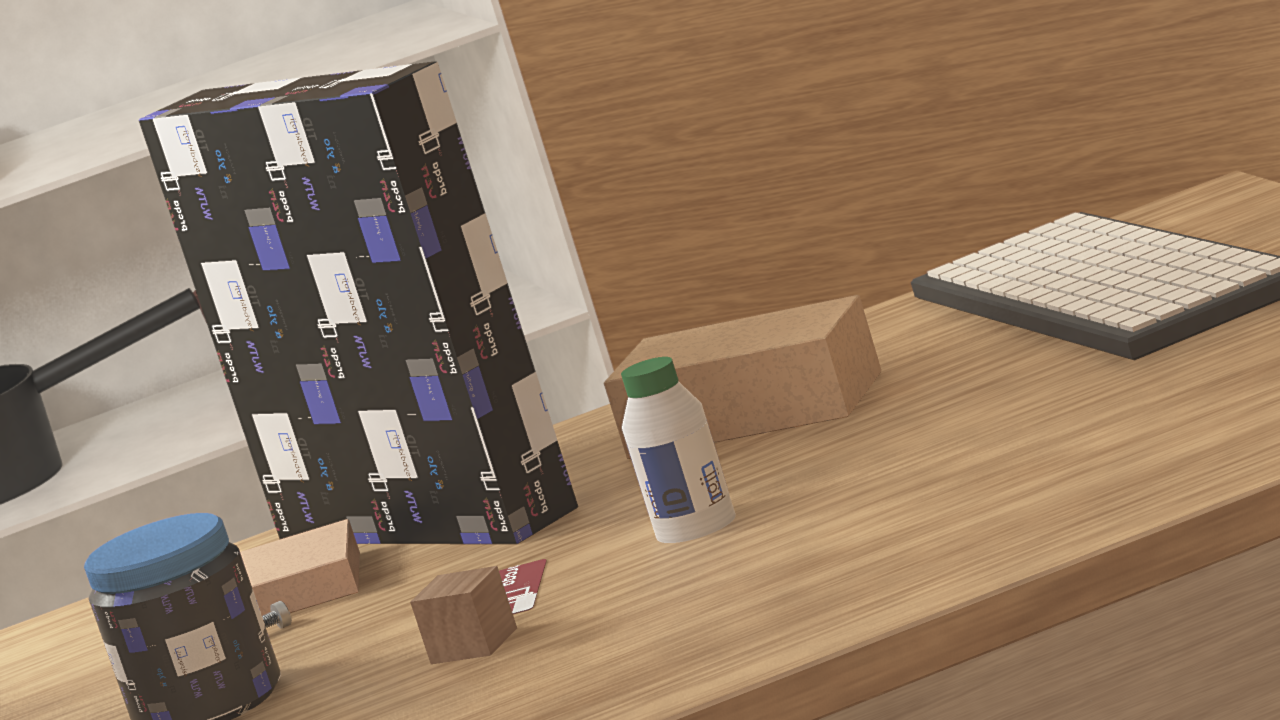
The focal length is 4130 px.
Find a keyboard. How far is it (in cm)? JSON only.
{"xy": [1107, 284], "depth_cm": 250.2}
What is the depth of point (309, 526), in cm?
253.2
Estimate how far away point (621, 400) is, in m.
2.50
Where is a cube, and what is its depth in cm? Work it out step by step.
Pixel: (463, 615)
Opposite edges: (419, 629), (508, 601)
Size in the image = √((508 − 419)² + (629 − 601)²) = 93 px
Real size ≈ 5.2 cm
Depth = focal length × real size / size in the image = 4130 × 5.2 / 93 = 230.9 cm
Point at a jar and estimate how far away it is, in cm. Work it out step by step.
Pixel: (181, 621)
Opposite edges: (106, 650), (255, 599)
Size in the image = √((255 − 106)² + (650 − 599)²) = 157 px
Real size ≈ 8.5 cm
Depth = focal length × real size / size in the image = 4130 × 8.5 / 157 = 223.6 cm
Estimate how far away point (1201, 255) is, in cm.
250.3
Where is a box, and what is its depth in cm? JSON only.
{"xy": [766, 368], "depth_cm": 246.1}
